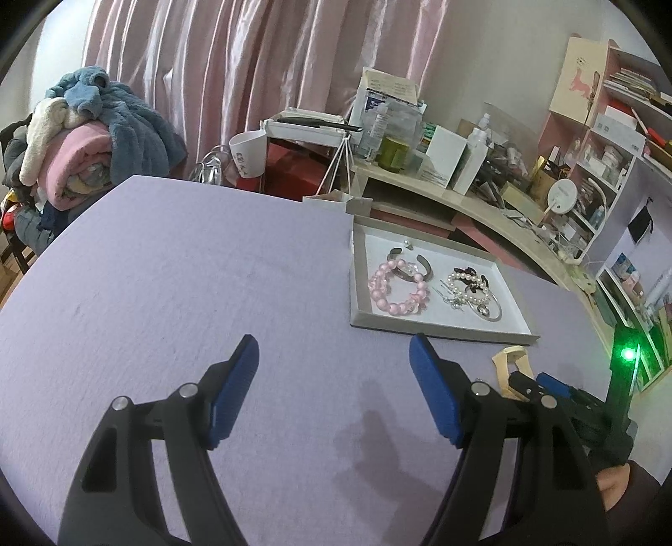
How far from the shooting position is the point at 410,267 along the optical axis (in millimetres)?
337

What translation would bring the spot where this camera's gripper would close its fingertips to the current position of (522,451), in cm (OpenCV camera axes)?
(6.3, 2.5, -7.7)

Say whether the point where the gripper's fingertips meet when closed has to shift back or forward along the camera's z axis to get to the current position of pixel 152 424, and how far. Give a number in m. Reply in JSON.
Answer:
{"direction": "back", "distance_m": 0.073}

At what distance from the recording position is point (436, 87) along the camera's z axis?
792 mm

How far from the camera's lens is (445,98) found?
82.2 centimetres

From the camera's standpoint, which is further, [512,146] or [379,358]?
[512,146]

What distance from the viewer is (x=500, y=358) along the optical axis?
0.25 meters

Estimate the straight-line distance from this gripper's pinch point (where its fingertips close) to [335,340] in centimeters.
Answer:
12.3

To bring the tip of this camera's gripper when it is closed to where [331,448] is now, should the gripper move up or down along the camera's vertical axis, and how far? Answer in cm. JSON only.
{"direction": "down", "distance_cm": 10.3}

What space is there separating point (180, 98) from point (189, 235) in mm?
908

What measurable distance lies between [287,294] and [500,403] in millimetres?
239

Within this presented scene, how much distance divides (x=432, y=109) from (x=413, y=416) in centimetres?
110.7

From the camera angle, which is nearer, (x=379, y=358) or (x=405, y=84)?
(x=379, y=358)

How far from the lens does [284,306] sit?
265mm

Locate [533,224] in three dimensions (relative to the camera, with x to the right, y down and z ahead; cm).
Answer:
(82.3, -20.9, 82.3)

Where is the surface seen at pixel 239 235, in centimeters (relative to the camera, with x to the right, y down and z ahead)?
(-12.9, -5.3, 32.9)

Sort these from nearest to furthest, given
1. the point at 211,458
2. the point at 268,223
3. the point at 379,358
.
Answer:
the point at 211,458 < the point at 379,358 < the point at 268,223

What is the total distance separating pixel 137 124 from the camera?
562 millimetres

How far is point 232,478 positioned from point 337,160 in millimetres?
663

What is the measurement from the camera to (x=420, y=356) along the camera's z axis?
104mm

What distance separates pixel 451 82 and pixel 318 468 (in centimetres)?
122.7

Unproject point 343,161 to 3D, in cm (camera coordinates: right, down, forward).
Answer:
(2.2, -29.6, 63.4)

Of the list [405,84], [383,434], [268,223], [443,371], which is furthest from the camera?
[405,84]

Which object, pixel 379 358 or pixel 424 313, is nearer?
pixel 379 358

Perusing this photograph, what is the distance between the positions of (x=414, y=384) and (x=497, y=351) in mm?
149

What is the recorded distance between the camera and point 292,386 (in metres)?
0.20

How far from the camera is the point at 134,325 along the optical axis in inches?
7.69
